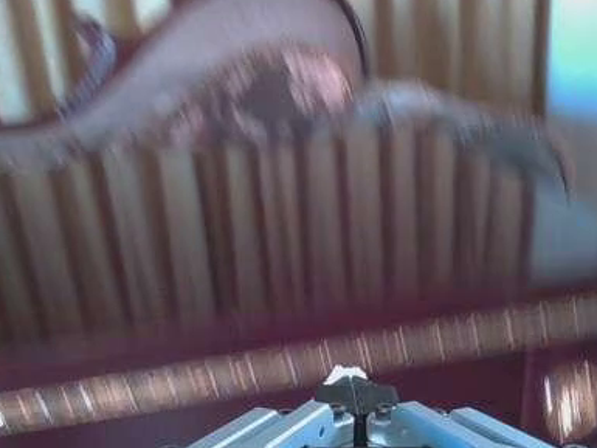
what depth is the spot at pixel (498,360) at 34.8 centimeters.
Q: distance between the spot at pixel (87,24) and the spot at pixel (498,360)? 172.3 centimeters.
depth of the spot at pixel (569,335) 35.4 centimeters.
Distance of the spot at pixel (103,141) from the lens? 172.9 centimeters.
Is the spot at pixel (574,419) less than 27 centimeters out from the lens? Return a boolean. False
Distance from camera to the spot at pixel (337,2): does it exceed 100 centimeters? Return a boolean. True
